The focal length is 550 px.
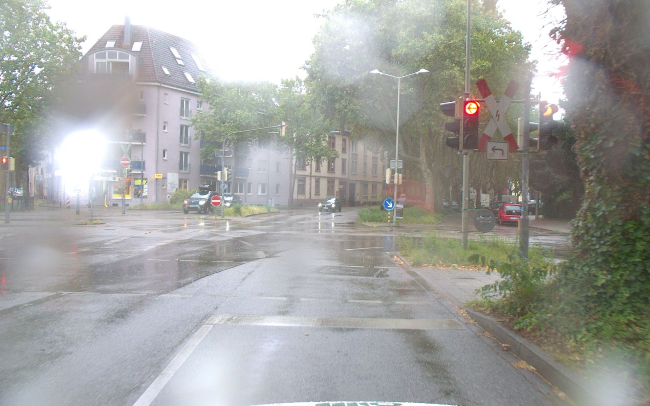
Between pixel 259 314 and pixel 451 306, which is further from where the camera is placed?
pixel 451 306

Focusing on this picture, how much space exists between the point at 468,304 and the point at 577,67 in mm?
3344

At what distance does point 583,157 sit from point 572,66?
98cm

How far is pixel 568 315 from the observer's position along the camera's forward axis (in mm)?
5431

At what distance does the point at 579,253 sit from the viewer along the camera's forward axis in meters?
6.12

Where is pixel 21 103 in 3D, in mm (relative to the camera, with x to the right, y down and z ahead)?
(-21643, -6449, 38361)

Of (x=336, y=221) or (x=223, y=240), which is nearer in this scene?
(x=336, y=221)

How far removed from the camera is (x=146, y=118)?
55.5m

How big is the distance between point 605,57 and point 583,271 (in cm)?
214

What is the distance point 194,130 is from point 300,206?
19277mm

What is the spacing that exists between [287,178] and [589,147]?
230ft

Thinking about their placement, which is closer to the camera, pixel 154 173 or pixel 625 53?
pixel 625 53

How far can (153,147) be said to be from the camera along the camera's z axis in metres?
55.5

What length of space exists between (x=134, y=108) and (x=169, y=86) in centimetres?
418

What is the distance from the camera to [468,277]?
10.4 metres

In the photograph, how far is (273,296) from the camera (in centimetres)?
805

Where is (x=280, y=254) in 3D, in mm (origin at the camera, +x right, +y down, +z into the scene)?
(-1207, 1265, 13303)

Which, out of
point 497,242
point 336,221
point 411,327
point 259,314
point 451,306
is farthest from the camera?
point 336,221

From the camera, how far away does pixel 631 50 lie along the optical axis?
5470 millimetres

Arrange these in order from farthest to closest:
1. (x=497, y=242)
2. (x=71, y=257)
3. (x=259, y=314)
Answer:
1. (x=497, y=242)
2. (x=71, y=257)
3. (x=259, y=314)

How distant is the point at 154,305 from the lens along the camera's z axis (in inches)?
288

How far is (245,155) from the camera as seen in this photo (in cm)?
5632

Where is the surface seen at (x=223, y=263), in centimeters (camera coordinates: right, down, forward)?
(-635, 358, 3249)
